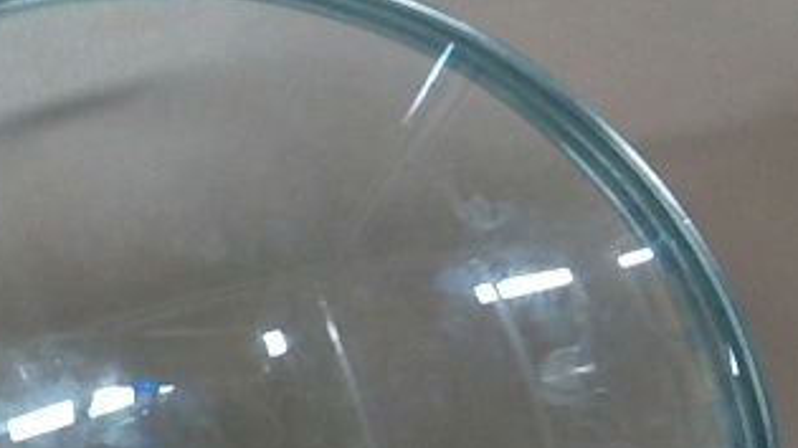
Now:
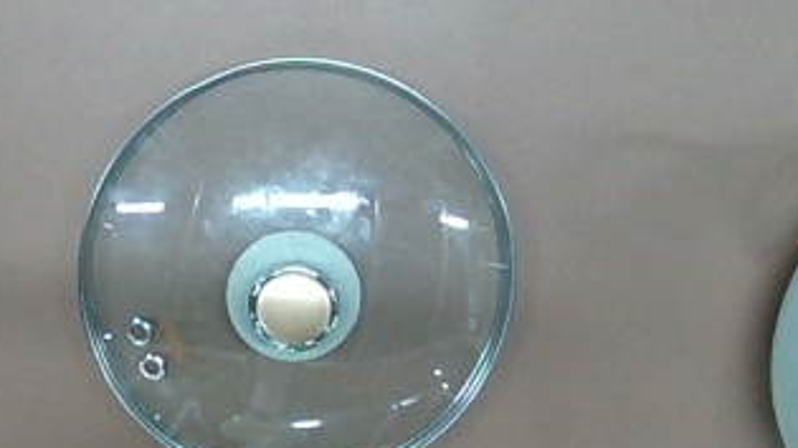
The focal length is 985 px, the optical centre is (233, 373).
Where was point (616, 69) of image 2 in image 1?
[551, 56]
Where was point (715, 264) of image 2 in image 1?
out of view
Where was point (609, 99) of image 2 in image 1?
hidden
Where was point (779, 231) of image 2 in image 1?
out of view
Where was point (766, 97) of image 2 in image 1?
out of view
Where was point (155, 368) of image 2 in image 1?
out of view
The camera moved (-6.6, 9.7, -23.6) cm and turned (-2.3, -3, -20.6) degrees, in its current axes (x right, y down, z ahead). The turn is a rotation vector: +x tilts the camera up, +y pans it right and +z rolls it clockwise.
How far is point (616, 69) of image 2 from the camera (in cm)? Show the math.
In image 1: (551, 56)
Lens distortion: small
Corrected for the turn = (551, 56) rotated by (2.3, 3, 20.6) degrees = (714, 152)
Parallax in x = 714 - 616 = 98 px
Pixels from centre = 714 - 233 = 481 px
Depth = (focal length · move right - pixels from centre · move ahead) / parallax = (985 · (-6.6) - 481 · (-23.6)) / 98 = (-6501 - (-11351.6)) / 98 = 4850.6 / 98 = 49.5 cm
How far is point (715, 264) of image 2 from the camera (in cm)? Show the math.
In image 1: out of view, so can't triangulate
Estimated depth ≈ 53.4 cm
